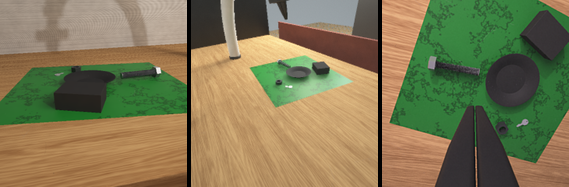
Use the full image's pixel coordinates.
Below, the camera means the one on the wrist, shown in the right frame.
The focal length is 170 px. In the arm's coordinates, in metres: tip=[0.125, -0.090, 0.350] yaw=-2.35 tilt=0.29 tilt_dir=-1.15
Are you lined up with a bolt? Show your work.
Bolt: at (449, 66)
Going straight down, the gripper lands at: (461, 58)
Offset right in the picture ≈ -0.031 m
Offset up in the picture ≈ -0.014 m
Picture right, in the arm's axes = (cos(yaw), sin(yaw)) = (cos(-2.35), sin(-2.35)) = (-0.703, -0.711)
Picture up, in the arm's axes = (-sin(yaw), cos(yaw)) = (0.711, -0.703)
Move = offset right × picture right + offset up × picture up = -0.031 × (-0.703, -0.711) + (-0.014) × (0.711, -0.703) = (0.012, 0.032) m
New position = tip + move = (0.125, -0.090) + (0.012, 0.032) = (0.137, -0.058) m
Length of the move = √(0.012² + 0.032²) = 0.034 m
Lined up (within 0.02 m)? 0.034 ≥ 0.02, so no
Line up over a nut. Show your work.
Nut: at (503, 130)
Going straight down, the gripper lands at: (461, 58)
Offset right in the picture ≈ 0.112 m
Offset up in the picture ≈ -0.221 m
Picture right, in the arm's axes = (cos(yaw), sin(yaw)) = (cos(-2.35), sin(-2.35)) = (-0.703, -0.711)
Picture up, in the arm's axes = (-sin(yaw), cos(yaw)) = (0.711, -0.703)
Move = offset right × picture right + offset up × picture up = 0.112 × (-0.703, -0.711) + (-0.221) × (0.711, -0.703) = (-0.236, 0.076) m
New position = tip + move = (0.125, -0.090) + (-0.236, 0.076) = (-0.111, -0.014) m
Length of the move = √((-0.236)² + 0.076²) = 0.248 m
Lined up already (within 0.02 m)? 0.248 ≥ 0.02, so no
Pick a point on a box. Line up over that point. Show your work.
Box: at (546, 35)
Going straight down, the gripper lands at: (461, 58)
Offset right in the picture ≈ 0.201 m
Offset up in the picture ≈ 0.054 m
Picture right, in the arm's axes = (cos(yaw), sin(yaw)) = (cos(-2.35), sin(-2.35)) = (-0.703, -0.711)
Picture up, in the arm's axes = (-sin(yaw), cos(yaw)) = (0.711, -0.703)
Move = offset right × picture right + offset up × picture up = 0.201 × (-0.703, -0.711) + 0.054 × (0.711, -0.703) = (-0.103, -0.181) m
New position = tip + move = (0.125, -0.090) + (-0.103, -0.181) = (0.022, -0.271) m
Length of the move = √((-0.103)² + (-0.181)²) = 0.208 m
Lined up already (within 0.02 m)? 0.208 ≥ 0.02, so no
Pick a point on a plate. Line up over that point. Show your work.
Plate: at (512, 79)
Going straight down, the gripper lands at: (461, 58)
Offset right in the picture ≈ 0.134 m
Offset up in the picture ≈ -0.066 m
Picture right, in the arm's axes = (cos(yaw), sin(yaw)) = (cos(-2.35), sin(-2.35)) = (-0.703, -0.711)
Picture up, in the arm's axes = (-sin(yaw), cos(yaw)) = (0.711, -0.703)
Move = offset right × picture right + offset up × picture up = 0.134 × (-0.703, -0.711) + (-0.066) × (0.711, -0.703) = (-0.141, -0.049) m
New position = tip + move = (0.125, -0.090) + (-0.141, -0.049) = (-0.016, -0.139) m
Length of the move = √((-0.141)² + (-0.049)²) = 0.149 m
Lined up already (within 0.02 m)? 0.149 ≥ 0.02, so no
